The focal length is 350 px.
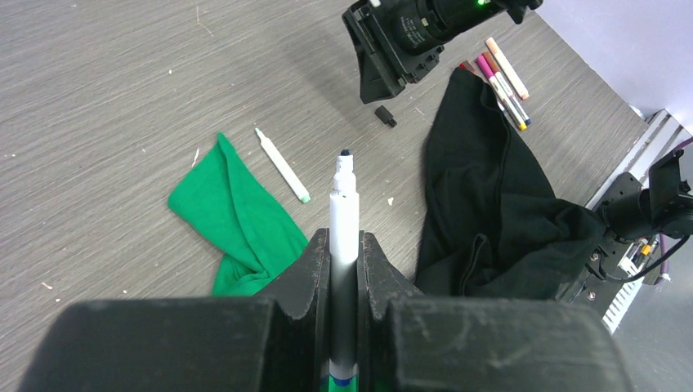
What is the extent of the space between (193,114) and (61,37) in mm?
179

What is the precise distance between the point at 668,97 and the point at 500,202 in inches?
19.38

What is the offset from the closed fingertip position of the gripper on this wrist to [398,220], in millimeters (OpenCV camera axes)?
(68, 10, 295)

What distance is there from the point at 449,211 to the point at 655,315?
0.339 metres

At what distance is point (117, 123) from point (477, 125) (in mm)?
470

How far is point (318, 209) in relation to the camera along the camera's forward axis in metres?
0.423

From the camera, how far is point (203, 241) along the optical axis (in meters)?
0.377

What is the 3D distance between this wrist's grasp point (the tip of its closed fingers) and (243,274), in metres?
0.237

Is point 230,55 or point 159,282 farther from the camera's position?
point 230,55

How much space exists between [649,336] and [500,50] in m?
0.485

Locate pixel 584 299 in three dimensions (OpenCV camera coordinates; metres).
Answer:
(0.316, 0.134, 0.464)

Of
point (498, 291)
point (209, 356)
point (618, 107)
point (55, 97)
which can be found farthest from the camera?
point (618, 107)

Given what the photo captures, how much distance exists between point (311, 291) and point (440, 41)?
0.317 meters

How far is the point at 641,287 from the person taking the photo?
19.72 inches

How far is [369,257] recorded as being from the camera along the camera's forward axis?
10.7cm

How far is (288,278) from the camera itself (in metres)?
0.091

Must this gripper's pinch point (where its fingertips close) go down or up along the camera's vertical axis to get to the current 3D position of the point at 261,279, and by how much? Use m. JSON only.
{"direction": "down", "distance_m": 0.059}

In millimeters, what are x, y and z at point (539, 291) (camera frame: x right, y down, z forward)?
(196, 94, 356)

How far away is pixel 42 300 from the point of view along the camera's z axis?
32.3 cm

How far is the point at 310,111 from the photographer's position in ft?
1.533

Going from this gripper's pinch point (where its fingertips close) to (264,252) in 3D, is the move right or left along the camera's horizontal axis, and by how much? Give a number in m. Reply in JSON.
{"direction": "left", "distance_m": 0.082}

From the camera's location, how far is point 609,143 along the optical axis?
59.4cm

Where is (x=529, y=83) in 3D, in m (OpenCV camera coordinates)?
(0.310, -0.194, 0.595)

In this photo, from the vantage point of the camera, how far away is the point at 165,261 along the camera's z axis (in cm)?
36.1

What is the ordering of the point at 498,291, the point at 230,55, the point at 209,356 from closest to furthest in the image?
the point at 209,356, the point at 498,291, the point at 230,55

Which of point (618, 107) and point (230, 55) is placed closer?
point (230, 55)
